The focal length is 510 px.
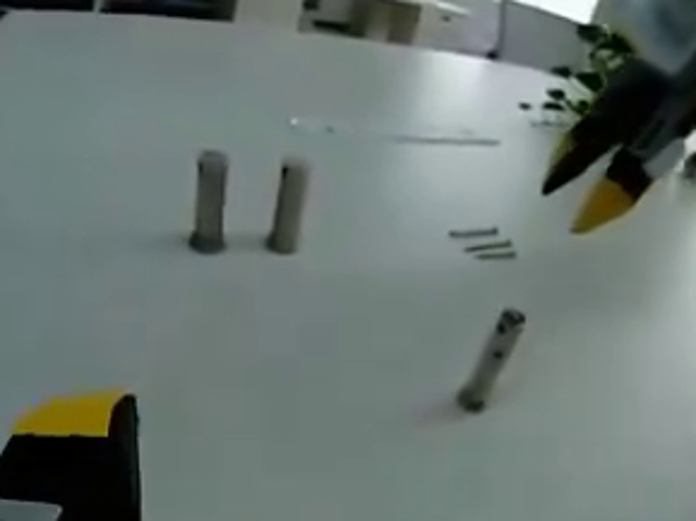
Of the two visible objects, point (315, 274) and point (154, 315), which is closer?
point (154, 315)

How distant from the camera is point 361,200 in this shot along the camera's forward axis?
446mm

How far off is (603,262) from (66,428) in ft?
1.523

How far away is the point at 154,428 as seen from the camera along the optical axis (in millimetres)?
217

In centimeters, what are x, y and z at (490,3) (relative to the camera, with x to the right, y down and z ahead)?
(111.1, -202.2, 354.2)

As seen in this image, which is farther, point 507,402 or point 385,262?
point 385,262

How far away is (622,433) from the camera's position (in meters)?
0.264

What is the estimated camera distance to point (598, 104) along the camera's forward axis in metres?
0.341

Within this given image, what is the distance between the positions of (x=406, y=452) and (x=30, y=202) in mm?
306

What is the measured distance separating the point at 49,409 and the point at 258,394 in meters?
0.159

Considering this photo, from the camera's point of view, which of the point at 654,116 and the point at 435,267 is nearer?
the point at 654,116

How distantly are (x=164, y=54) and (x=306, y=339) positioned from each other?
594mm

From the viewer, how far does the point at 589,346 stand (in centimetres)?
33.1

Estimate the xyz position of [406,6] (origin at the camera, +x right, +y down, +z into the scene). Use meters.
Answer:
(0.387, -1.775, 3.229)

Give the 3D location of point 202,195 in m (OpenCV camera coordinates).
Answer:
(-0.093, -0.039, 0.314)

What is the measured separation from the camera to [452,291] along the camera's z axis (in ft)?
1.180

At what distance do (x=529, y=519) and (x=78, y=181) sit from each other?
0.383m

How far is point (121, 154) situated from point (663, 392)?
0.474 meters

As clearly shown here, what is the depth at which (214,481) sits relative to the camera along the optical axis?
20.2 centimetres

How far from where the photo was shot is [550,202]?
0.540m

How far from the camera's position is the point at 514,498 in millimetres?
221

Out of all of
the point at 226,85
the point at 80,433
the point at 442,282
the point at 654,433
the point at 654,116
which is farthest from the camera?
the point at 226,85

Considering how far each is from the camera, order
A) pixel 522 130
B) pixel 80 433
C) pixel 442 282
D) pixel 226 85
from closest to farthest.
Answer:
1. pixel 80 433
2. pixel 442 282
3. pixel 226 85
4. pixel 522 130
